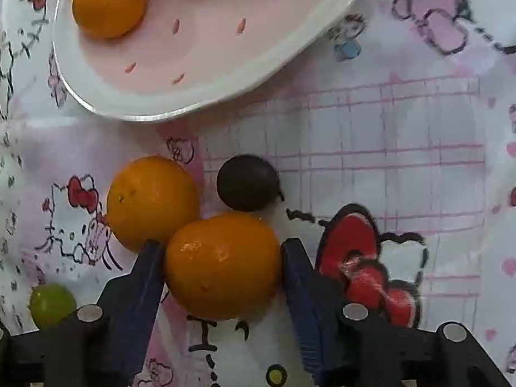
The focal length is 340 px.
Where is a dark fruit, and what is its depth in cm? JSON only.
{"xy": [246, 179], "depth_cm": 12.8}
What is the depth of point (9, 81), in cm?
22.2
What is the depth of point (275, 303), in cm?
12.4
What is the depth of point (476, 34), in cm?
9.1
